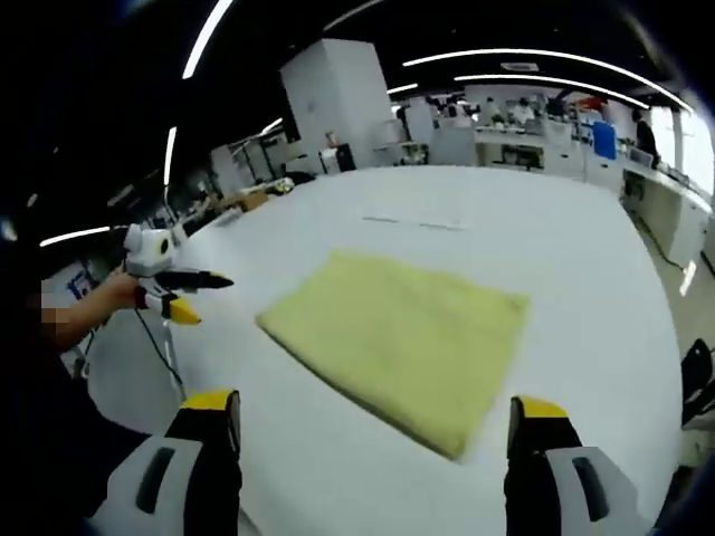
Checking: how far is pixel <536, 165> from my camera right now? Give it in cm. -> 307.5 centimeters.
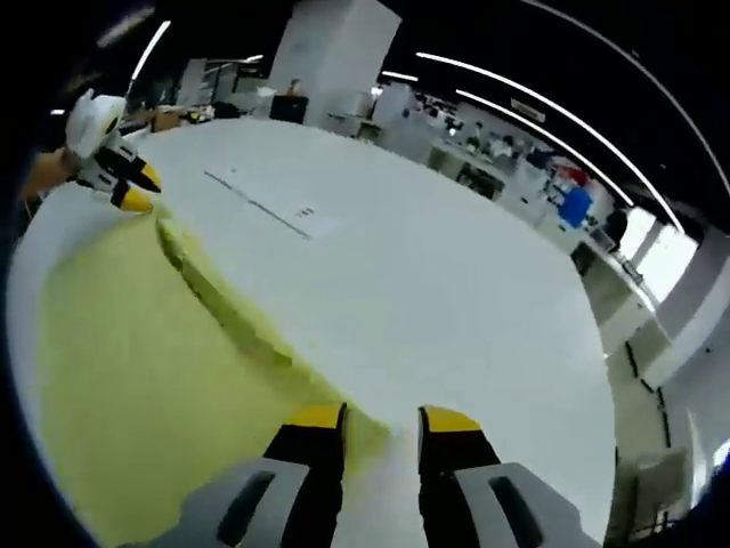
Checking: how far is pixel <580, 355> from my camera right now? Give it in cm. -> 24.1 centimeters.
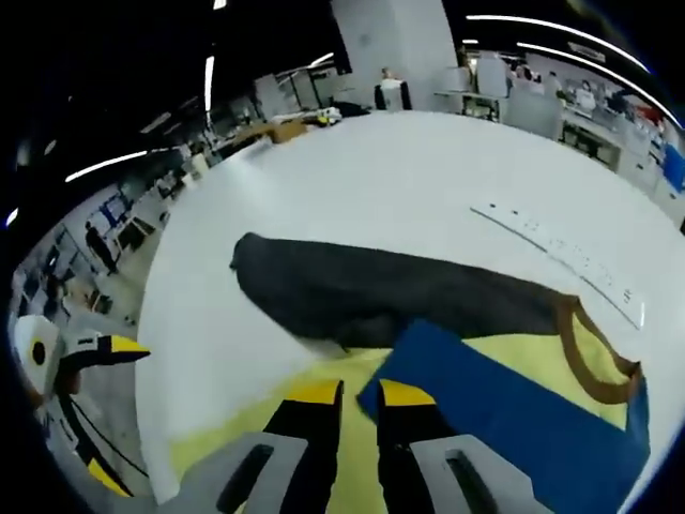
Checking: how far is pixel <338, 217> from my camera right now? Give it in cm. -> 32.3 centimeters.
